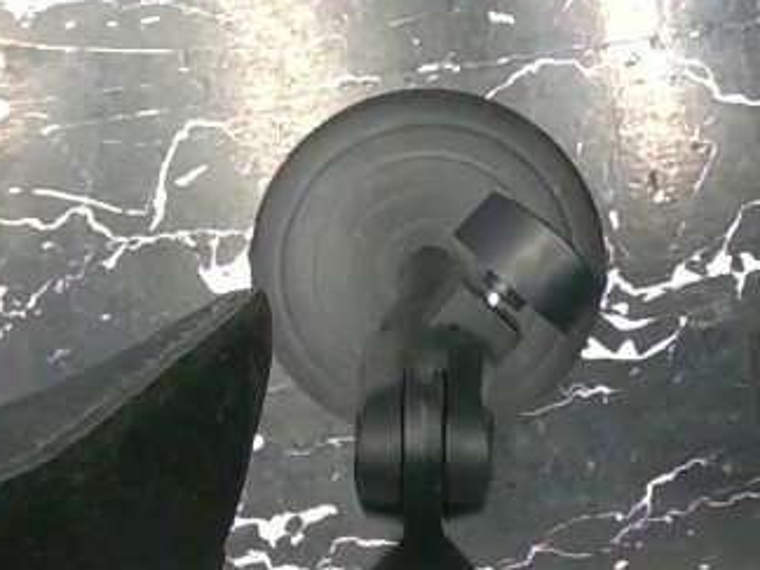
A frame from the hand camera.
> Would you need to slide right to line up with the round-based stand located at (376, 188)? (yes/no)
no
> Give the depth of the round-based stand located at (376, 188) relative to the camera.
about 12.1 in
